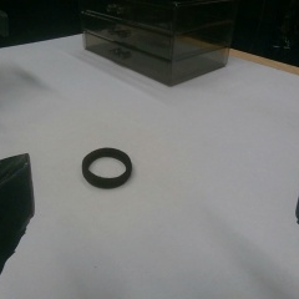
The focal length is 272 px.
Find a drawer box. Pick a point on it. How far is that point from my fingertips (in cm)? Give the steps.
Where the fingertips would meet: pixel (157, 164), depth ≈ 11.2 cm
Drawer box: pixel (162, 32), depth ≈ 35.1 cm
Ahead = object depth - fingertip depth = 35.1 - 11.2 = 23.9 cm
Right of the fingertips ≈ 2.5 cm
Down from the fingertips ≈ -15.7 cm
Total distance = sqrt(ahead^2 + right^2 + down^2) = sqrt(23.9^2 + 2.5^2 + (-15.7)^2) = 28.7 cm
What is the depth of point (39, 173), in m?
0.235
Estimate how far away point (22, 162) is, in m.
0.086
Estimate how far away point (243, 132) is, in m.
0.283
